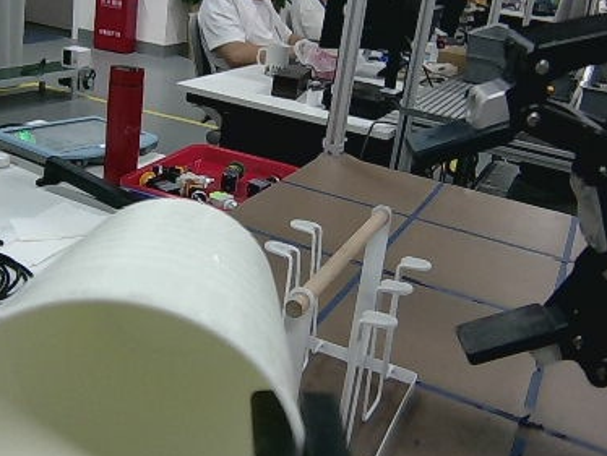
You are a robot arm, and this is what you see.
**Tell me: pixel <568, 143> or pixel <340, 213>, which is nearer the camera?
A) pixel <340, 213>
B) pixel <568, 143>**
B

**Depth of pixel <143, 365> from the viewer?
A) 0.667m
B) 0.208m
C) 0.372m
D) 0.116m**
B

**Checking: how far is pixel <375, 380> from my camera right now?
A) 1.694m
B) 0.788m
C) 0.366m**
B

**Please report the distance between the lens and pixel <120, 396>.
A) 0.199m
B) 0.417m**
A

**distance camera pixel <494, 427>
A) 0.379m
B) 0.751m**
B

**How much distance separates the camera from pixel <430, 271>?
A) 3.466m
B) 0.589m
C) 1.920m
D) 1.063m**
D

